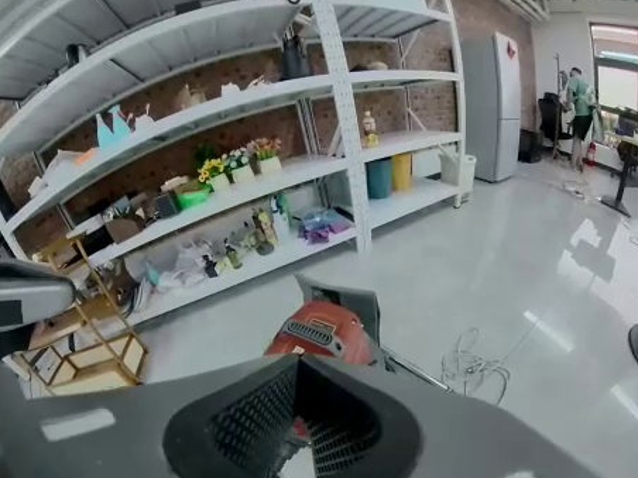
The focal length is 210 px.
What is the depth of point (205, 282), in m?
1.158
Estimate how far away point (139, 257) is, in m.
1.446
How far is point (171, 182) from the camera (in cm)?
121.6
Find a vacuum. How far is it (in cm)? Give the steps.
Pixel: (328, 326)
Opposite edges: (281, 326), (367, 335)
Size in the image = √((367 - 281)² + (335 - 326)²) = 86 px
True size ≈ 18.2 cm
Depth = focal length × true size / size in the image = 210 × 18.2 / 86 = 44.4 cm
